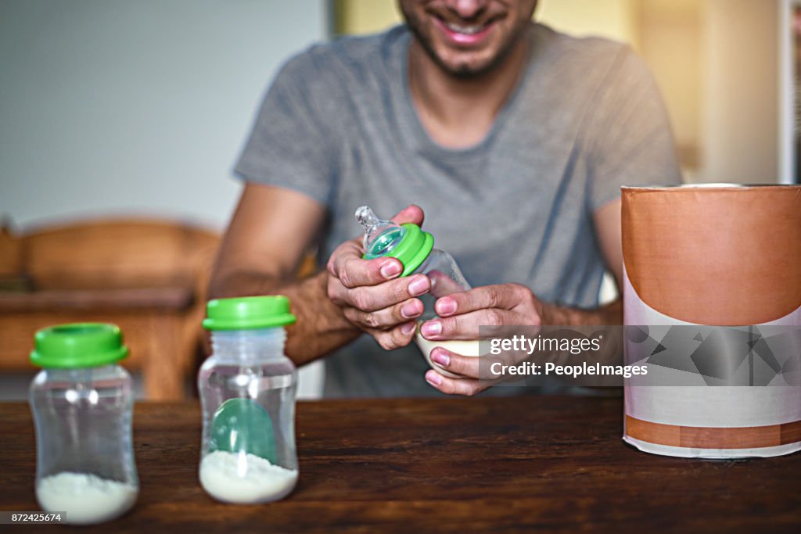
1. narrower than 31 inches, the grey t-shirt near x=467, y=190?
yes
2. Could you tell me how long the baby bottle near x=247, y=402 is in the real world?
5.3 inches
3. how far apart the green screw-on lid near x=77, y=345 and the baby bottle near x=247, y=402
5.0 inches
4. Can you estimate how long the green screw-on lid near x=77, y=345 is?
2.3 inches
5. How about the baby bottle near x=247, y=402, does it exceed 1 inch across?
yes
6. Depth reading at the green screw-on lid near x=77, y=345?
31.1 inches
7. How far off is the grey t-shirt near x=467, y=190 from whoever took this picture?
57.4 inches
